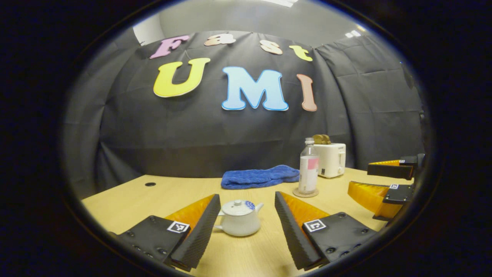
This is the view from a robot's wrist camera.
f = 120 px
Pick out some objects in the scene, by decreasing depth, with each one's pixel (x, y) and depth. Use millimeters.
1. colorful letter sign: [308, 104], 688 mm
2. colorful letter sign: [268, 82], 646 mm
3. colorful letter sign: [163, 87], 521 mm
4. blue towel: [238, 179], 468 mm
5. white toaster: [332, 161], 433 mm
6. clear plastic bottle: [309, 158], 334 mm
7. white ceramic teapot: [240, 217], 175 mm

